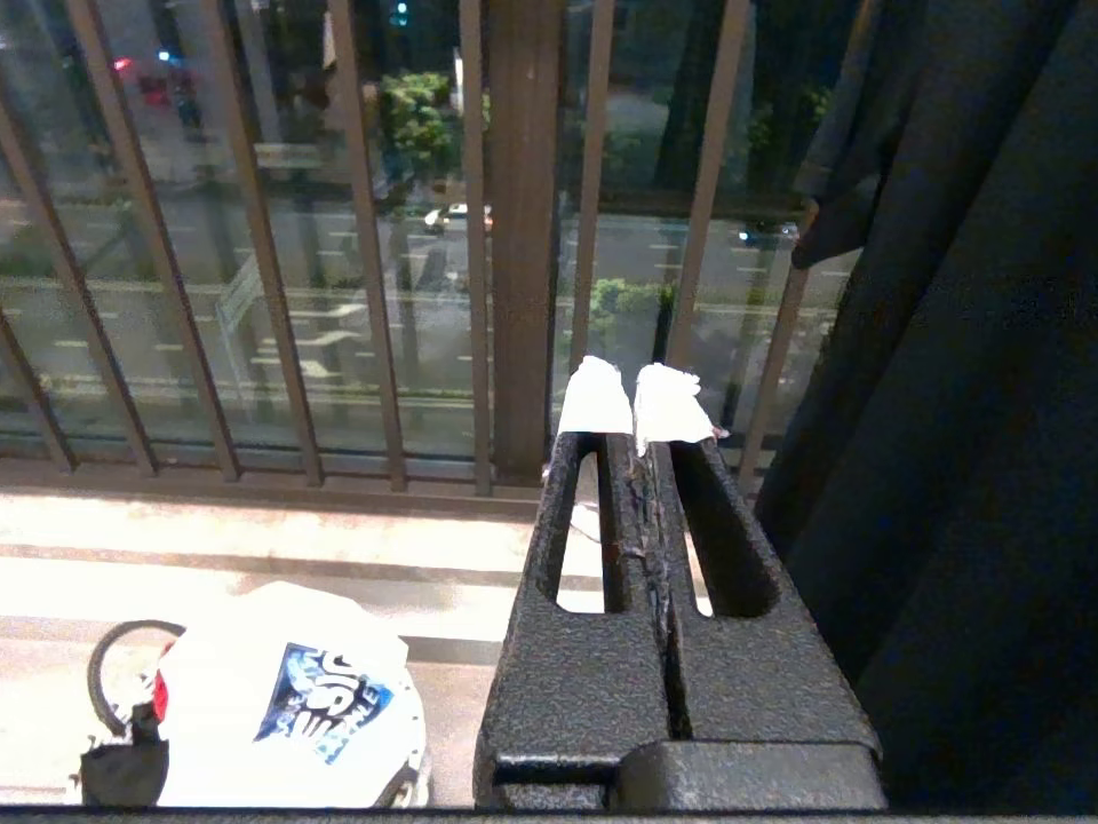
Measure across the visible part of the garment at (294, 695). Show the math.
Physical size: about 31.8 cm
Edge pixels: (152, 695), (419, 695)
Apparent size = 419 - 152 = 267 px
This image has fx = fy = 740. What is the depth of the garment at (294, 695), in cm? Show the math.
Depth = focal length * physical size / apparent size = 740 * 31.8 / 267 = 88.1 cm
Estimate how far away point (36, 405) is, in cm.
105.5
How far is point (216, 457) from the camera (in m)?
1.148
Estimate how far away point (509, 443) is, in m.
1.101
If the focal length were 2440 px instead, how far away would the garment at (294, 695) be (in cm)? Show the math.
Depth = focal length * physical size / apparent size = 2440 * 31.8 / 267 = 290.6 cm
